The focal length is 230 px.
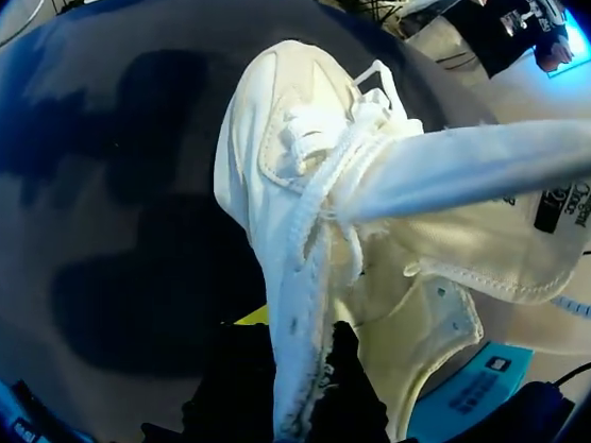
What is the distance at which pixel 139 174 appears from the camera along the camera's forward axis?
144mm

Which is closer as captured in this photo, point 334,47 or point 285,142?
point 285,142

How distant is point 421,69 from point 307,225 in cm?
42.7

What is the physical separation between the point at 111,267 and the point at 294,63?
0.631ft

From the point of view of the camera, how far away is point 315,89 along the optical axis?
9.8 centimetres

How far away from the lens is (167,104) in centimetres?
15.5

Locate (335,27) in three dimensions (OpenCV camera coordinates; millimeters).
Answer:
(63, -283, 233)

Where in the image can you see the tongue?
[480,168]

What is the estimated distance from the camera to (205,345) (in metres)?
0.15

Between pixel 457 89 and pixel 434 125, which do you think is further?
pixel 457 89

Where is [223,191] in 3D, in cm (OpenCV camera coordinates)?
(-4.0, -1.7, 12.1)

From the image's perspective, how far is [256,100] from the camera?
0.10 meters

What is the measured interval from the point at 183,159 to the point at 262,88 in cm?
9.6

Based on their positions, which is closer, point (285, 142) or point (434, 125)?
point (285, 142)

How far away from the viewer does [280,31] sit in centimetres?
20.1

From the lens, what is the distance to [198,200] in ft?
0.52

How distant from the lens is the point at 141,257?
0.461ft

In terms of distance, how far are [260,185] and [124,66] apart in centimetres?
22.2
